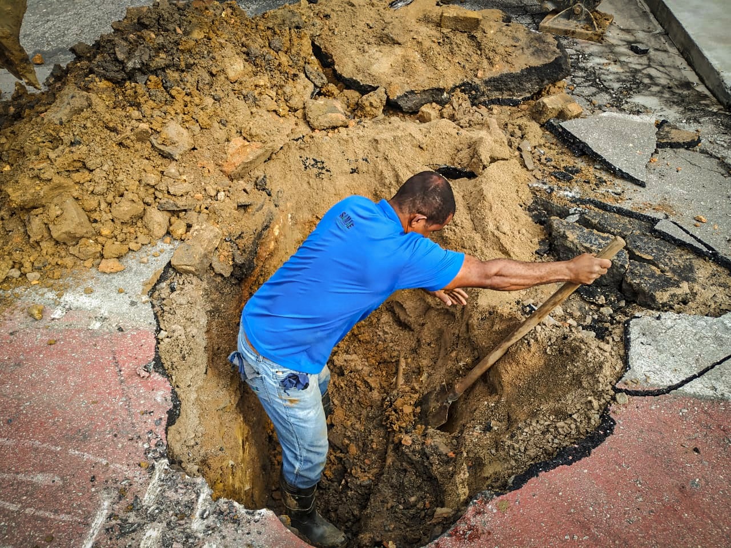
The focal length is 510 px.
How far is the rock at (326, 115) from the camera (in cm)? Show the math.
Endpoints: (304, 113), (346, 113)
Real span ≈ 33.1 cm
Span in the image = 346 - 304 = 42 px
Distance = focal length × real span / span in the image = 510 × 33.1 / 42 = 401.9 cm
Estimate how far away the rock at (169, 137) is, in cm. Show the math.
Endpoints: (160, 152), (186, 129)
Real span ≈ 24.3 cm
Span in the image = √((186 - 160)² + (152 - 129)²) = 35 px
Distance = focal length × real span / span in the image = 510 × 24.3 / 35 = 354.1 cm
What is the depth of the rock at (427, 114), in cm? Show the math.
Endpoints: (417, 114), (440, 114)
Real span ≈ 20.1 cm
Span in the image = 440 - 417 = 23 px
Distance = focal length × real span / span in the image = 510 × 20.1 / 23 = 445.7 cm
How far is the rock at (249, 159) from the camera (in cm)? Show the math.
Endpoints: (225, 150), (273, 150)
Real span ≈ 33.9 cm
Span in the image = 273 - 225 = 48 px
Distance = focal length × real span / span in the image = 510 × 33.9 / 48 = 360.2 cm
